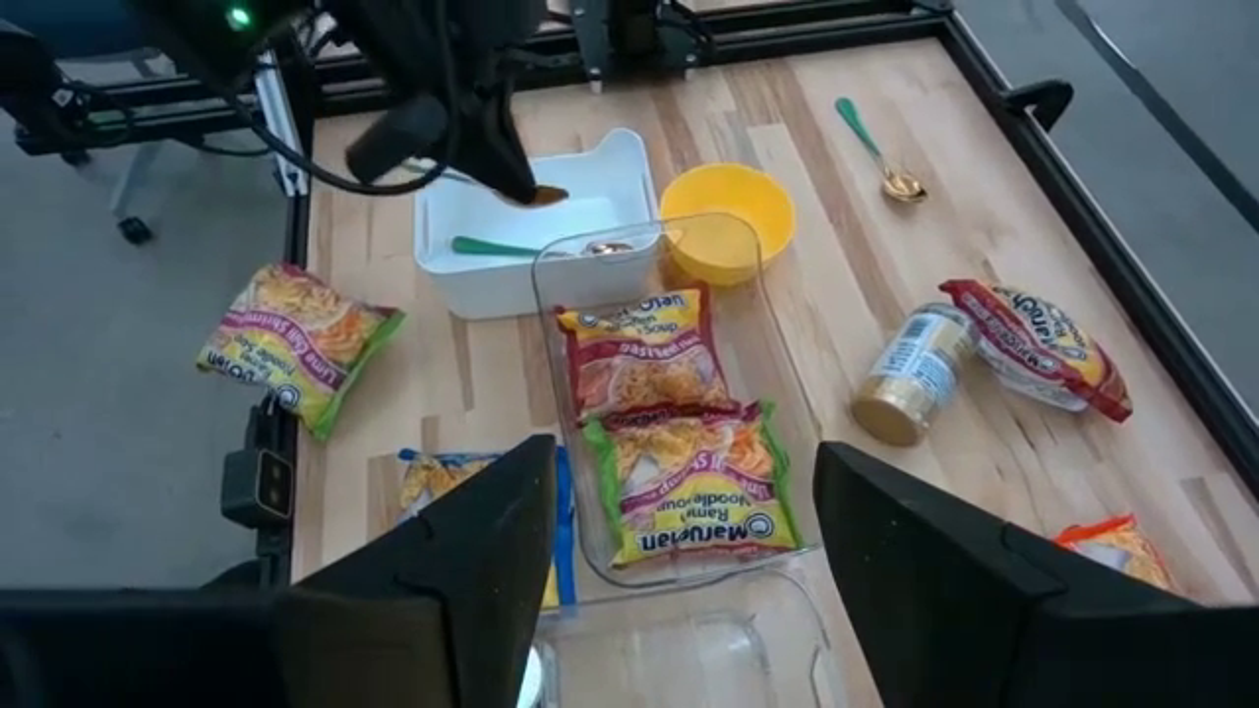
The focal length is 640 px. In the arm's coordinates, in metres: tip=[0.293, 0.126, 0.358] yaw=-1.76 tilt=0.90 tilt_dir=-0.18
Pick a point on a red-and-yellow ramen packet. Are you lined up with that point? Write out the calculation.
Red-and-yellow ramen packet: pixel (644, 364)
Spot straight below the gripper: (654, 667)
Gap right in the picture ≈ -0.006 m
Gap up in the picture ≈ 0.196 m
Picture right, in the arm's axes = (cos(yaw), sin(yaw)) = (cos(-1.76), sin(-1.76)) = (-0.188, -0.982)
Picture up, in the arm's axes = (-sin(yaw), cos(yaw)) = (0.982, -0.188)
Move = gap right × picture right + gap up × picture up = -0.006 × (-0.188, -0.982) + 0.196 × (0.982, -0.188) = (0.194, -0.031) m
Goal = tip + move = (0.293, 0.126) + (0.194, -0.031) = (0.487, 0.095) m
Distance to move = √(0.194² + (-0.031)²) = 0.196 m
Lined up (within 0.02 m)? 0.196 ≥ 0.02, so no
